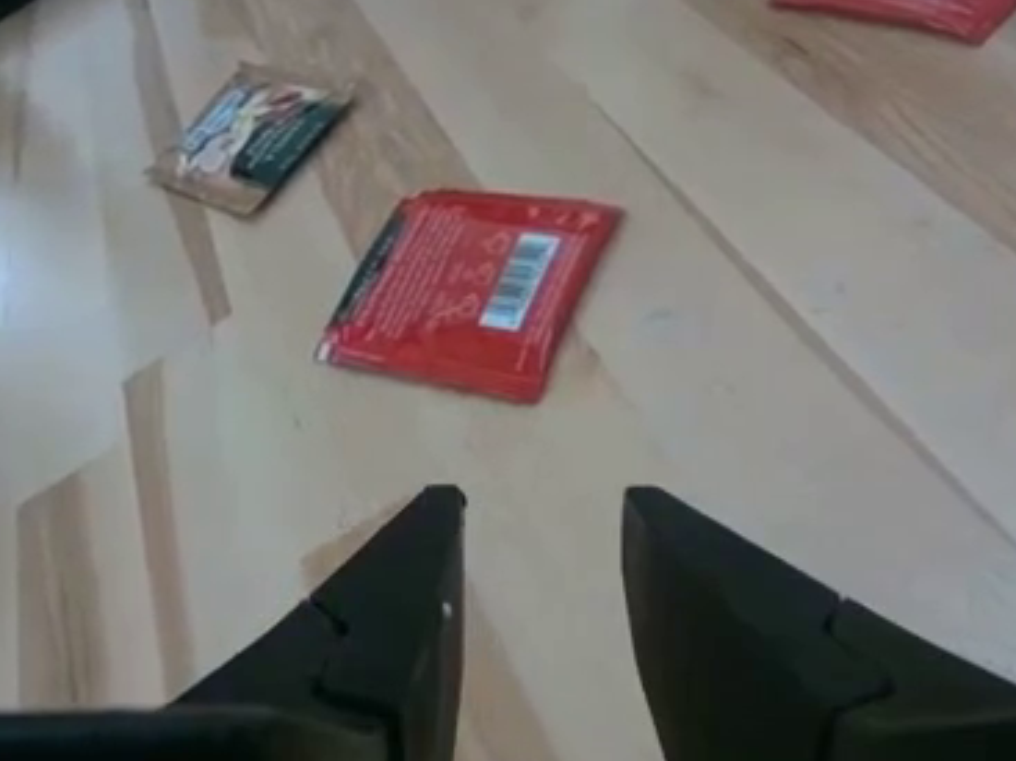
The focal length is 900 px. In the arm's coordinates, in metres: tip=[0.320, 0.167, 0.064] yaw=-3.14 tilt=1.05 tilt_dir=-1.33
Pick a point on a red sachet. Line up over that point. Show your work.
Red sachet: pixel (458, 305)
Going straight down, the gripper lands at: (678, 705)
Error right in the image ~ -0.044 m
Error up in the image ~ 0.109 m
Image right, in the arm's axes = (cos(yaw), sin(yaw)) = (cos(-3.14), sin(-3.14)) = (-1.000, -0.002)
Image up, in the arm's axes = (-sin(yaw), cos(yaw)) = (0.002, -1.000)
Move = error right * image right + error up * image up = -0.044 * (-1.000, -0.002) + 0.109 * (0.002, -1.000) = (0.044, -0.109) m
Target = tip + move = (0.320, 0.167) + (0.044, -0.109) = (0.364, 0.058) m
Distance to move = sqrt(0.044**2 + (-0.109)**2) = 0.118 m
Already lined up (within 0.02 m)? 0.118 >= 0.02, so no
